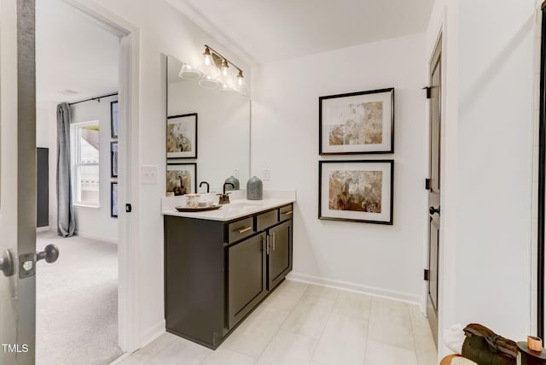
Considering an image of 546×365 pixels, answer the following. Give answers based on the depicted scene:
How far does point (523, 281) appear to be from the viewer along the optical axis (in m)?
1.10

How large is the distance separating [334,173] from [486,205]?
1.51 metres

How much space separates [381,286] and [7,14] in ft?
9.41

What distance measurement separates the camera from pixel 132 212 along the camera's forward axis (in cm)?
167

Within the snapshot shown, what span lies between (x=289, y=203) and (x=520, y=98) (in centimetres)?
190

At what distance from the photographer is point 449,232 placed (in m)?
1.32

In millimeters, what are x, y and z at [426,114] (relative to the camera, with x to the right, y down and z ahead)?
(1342, -598, 2203)

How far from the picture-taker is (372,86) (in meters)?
2.46

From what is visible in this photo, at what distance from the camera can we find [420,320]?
6.71 feet

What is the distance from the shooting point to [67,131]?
450 cm

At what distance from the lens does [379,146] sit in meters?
2.41

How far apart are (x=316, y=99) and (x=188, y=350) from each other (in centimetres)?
247

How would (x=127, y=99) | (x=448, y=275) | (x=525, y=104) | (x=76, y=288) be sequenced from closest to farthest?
(x=525, y=104), (x=448, y=275), (x=127, y=99), (x=76, y=288)

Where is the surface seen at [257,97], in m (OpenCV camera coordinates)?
(-0.19, -1.00, 2.99)

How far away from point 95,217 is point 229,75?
12.0 feet

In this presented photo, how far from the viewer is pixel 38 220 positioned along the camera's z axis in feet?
15.0

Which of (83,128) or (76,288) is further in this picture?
(83,128)

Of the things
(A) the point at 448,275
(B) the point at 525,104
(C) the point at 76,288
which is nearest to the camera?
(B) the point at 525,104

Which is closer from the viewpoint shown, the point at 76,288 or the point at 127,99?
the point at 127,99

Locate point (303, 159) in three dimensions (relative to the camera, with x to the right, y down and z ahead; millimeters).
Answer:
(332, -252, 2754)

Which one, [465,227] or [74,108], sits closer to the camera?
[465,227]

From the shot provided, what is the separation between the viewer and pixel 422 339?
1804 millimetres

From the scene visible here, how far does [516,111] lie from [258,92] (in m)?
2.38
